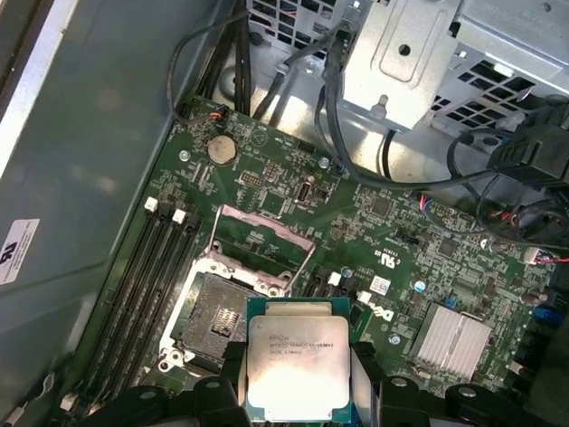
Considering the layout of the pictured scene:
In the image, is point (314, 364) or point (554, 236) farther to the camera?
point (554, 236)

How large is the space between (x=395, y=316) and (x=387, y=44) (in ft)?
0.61

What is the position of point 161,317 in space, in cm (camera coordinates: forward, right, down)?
(25.7, -8.9, 7.5)

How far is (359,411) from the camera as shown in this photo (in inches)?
5.09

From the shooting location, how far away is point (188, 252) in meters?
0.26

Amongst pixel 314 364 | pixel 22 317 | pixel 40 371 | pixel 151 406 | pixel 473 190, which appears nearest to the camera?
pixel 151 406

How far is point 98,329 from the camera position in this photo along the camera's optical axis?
0.836 ft

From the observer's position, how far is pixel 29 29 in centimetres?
10.8

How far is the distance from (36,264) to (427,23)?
0.742 ft

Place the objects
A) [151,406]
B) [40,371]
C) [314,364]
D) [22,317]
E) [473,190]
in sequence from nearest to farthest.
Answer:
[151,406]
[314,364]
[22,317]
[40,371]
[473,190]

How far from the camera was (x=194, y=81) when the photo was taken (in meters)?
0.26

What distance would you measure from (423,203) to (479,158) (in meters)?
0.08

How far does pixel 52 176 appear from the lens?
0.487ft

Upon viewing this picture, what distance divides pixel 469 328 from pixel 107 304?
10.37 inches

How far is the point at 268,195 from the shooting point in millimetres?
261

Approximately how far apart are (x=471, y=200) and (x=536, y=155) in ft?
0.30

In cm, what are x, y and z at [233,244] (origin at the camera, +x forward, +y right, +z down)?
(26.0, -3.7, 2.3)

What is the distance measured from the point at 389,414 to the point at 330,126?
15.4cm

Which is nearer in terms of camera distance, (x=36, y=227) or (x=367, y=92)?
(x=36, y=227)

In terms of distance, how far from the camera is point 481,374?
0.27m

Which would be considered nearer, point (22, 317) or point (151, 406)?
point (151, 406)

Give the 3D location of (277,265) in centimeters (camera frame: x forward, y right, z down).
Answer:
(26.2, -0.5, 3.8)

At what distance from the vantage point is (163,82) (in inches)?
8.59
